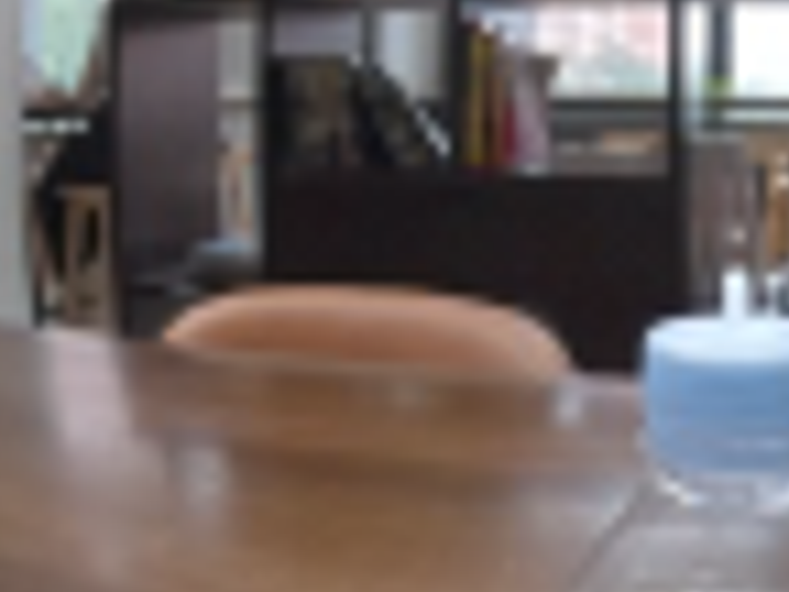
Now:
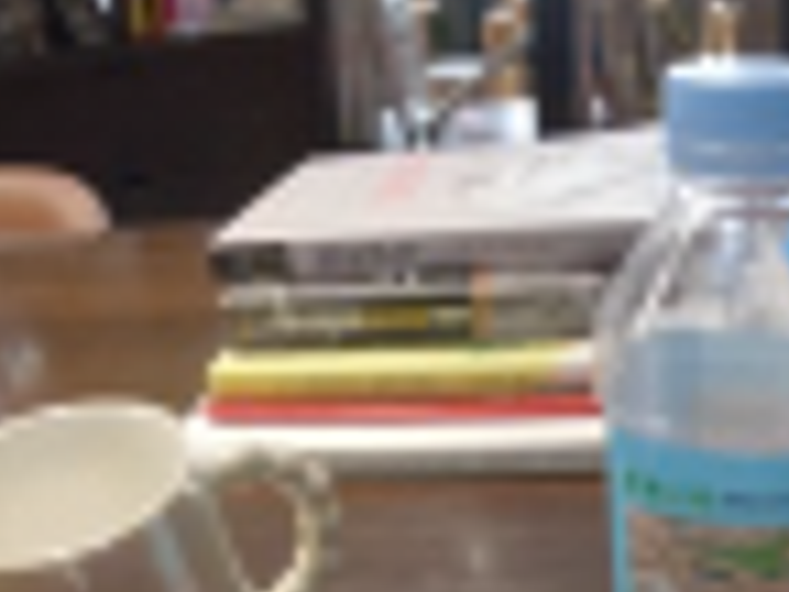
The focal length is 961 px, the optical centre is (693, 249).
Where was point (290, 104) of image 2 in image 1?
[644, 256]
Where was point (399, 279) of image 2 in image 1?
out of view
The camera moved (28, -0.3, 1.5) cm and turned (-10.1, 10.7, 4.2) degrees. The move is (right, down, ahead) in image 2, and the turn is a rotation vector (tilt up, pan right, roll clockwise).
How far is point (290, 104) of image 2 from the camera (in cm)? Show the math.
Match in image 1: (644, 256)
Lens distortion: too large to triangulate
Estimated depth ≈ 143.0 cm
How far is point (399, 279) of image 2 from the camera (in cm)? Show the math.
Match in image 1: out of view, so can't triangulate
Estimated depth ≈ 41.2 cm
